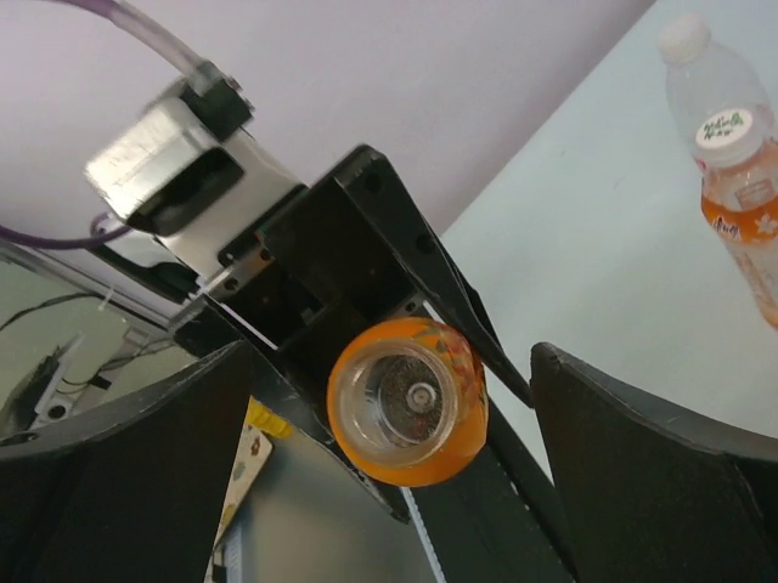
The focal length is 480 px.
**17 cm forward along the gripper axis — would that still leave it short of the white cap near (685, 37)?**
Yes

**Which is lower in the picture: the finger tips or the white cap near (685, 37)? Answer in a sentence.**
In the picture, the finger tips appear lower than the white cap near (685, 37).

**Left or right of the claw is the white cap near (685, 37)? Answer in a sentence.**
The white cap near (685, 37) lies to the gripper's right.

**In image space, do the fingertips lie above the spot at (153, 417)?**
Yes.

